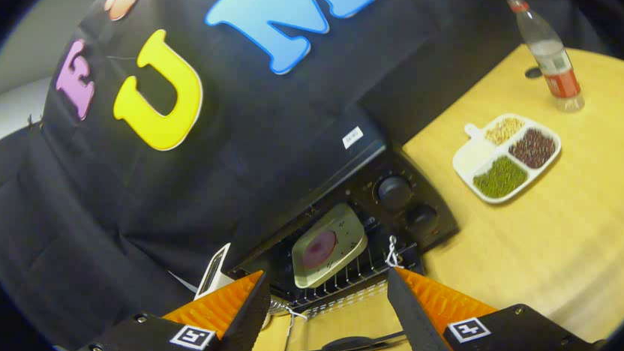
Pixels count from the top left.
Prompt: What depth does the camera see the spot at pixel (457, 190) at? Use a full sentence.
Response: Seen from the camera, the spot at pixel (457, 190) lies at a depth of 0.337 m.

Prompt: Say whether the black electric oven at pixel (367, 199) is located less than 0.2 m from the camera that shot this. (yes/no)
Response: No

Prompt: How far away does the spot at pixel (149, 65) sit from the point where this was shot? Use a full sentence.
Response: In camera coordinates, the spot at pixel (149, 65) has a depth of 0.475 m.

Prompt: the depth at the spot at pixel (467, 86)? Use a full sentence.
Response: The spot at pixel (467, 86) appears at a camera distance of 0.453 m.

Prompt: So how far is the spot at pixel (486, 66) from the spot at pixel (310, 346)? Use a full sentence.
Response: The estimated distance from the spot at pixel (310, 346) to the spot at pixel (486, 66) is 0.763 m.

